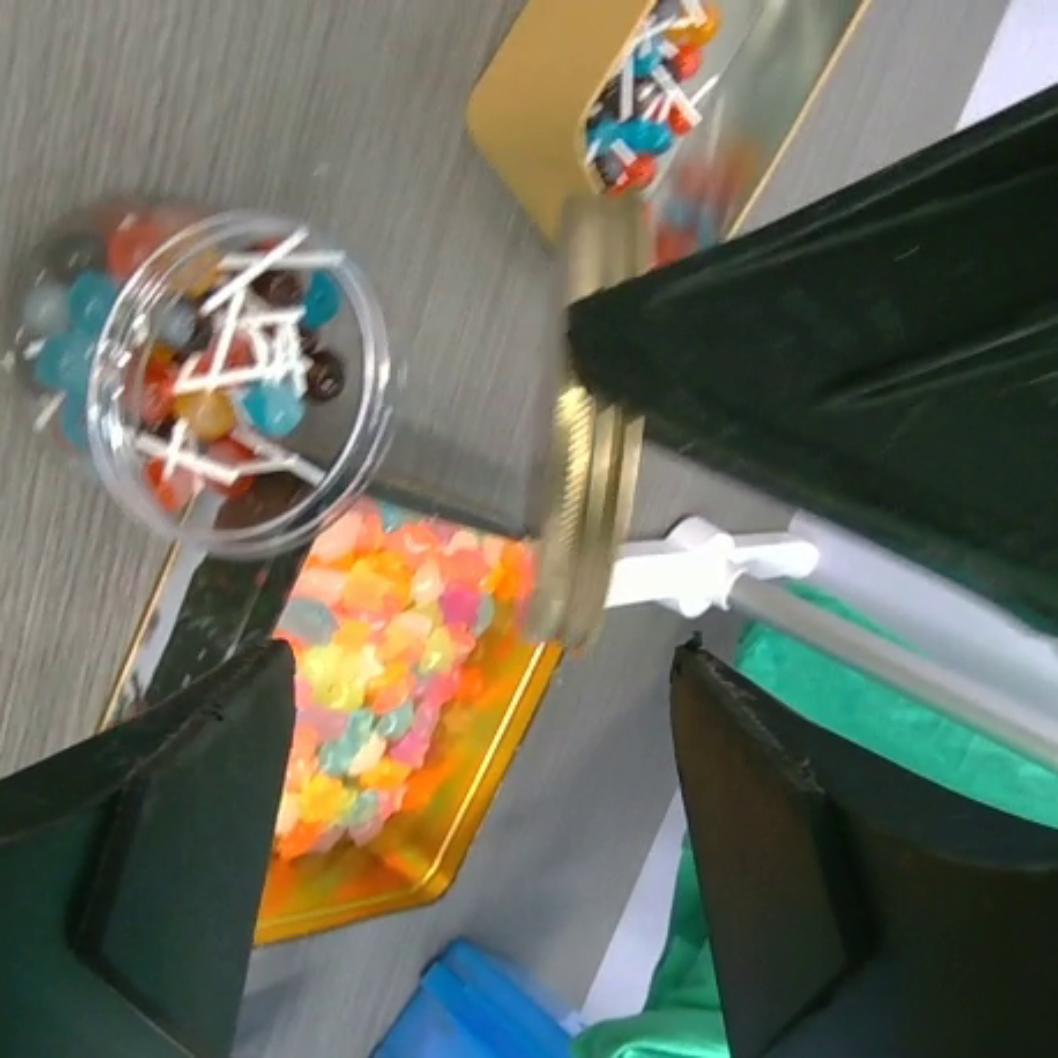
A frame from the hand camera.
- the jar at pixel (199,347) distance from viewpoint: 0.211 m
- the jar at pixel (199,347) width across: 0.102 m
